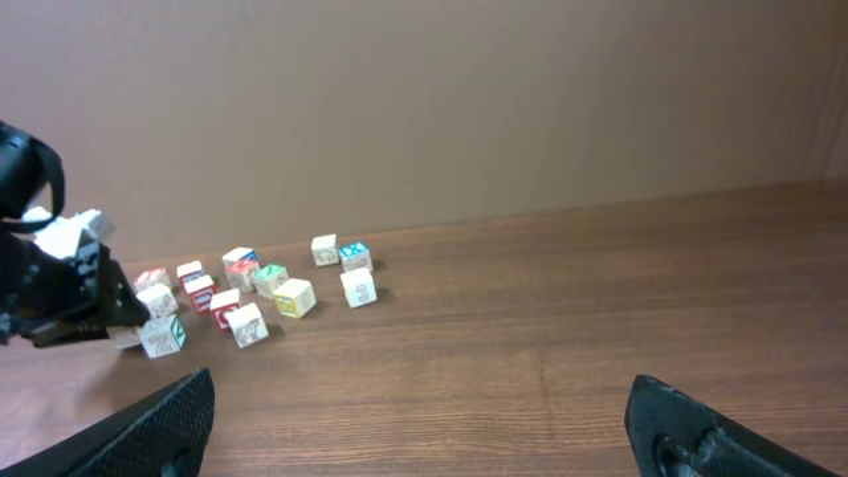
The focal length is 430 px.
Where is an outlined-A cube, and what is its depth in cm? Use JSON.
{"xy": [225, 304], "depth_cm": 45.8}
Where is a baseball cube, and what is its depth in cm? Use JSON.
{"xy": [296, 293], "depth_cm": 46.2}
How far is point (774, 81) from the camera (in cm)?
54.5
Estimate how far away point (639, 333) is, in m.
0.374
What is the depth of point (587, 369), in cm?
34.5
